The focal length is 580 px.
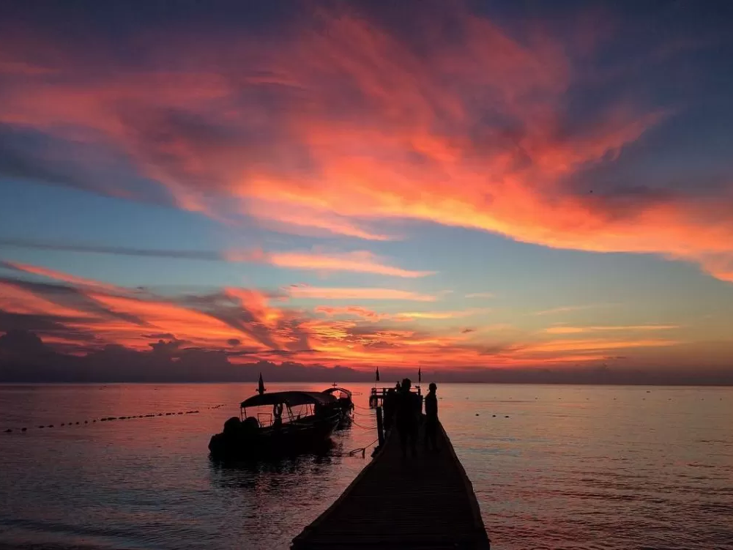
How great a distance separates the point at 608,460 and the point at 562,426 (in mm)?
33047

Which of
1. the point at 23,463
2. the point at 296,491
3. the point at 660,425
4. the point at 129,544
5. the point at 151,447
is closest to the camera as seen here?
the point at 129,544

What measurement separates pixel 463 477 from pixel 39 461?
36.3 m

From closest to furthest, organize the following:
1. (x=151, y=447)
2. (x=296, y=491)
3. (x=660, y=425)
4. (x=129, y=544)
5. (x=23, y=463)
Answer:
1. (x=129, y=544)
2. (x=296, y=491)
3. (x=23, y=463)
4. (x=151, y=447)
5. (x=660, y=425)

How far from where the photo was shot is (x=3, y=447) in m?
48.3

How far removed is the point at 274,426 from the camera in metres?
40.6

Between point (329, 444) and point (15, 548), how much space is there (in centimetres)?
3087

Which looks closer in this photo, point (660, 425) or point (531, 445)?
point (531, 445)

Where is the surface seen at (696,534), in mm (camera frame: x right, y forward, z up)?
(12495, 21938, -9850)

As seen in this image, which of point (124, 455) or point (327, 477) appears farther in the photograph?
point (124, 455)

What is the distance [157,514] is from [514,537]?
1449 centimetres

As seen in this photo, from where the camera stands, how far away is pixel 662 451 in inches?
1899

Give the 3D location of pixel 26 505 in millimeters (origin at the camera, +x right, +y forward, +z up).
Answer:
(-15423, 26194, -10492)

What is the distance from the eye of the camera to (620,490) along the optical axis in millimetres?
30392

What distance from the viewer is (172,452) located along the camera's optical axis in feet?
148

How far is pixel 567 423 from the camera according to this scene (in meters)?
79.7

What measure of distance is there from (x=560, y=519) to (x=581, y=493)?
634cm

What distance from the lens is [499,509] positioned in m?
25.3

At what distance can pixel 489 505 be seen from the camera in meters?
26.1

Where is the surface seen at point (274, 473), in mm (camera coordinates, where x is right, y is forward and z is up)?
(-5546, 34978, -12047)

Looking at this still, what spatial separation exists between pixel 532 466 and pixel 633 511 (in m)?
13.1

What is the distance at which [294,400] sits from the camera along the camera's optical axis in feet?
140
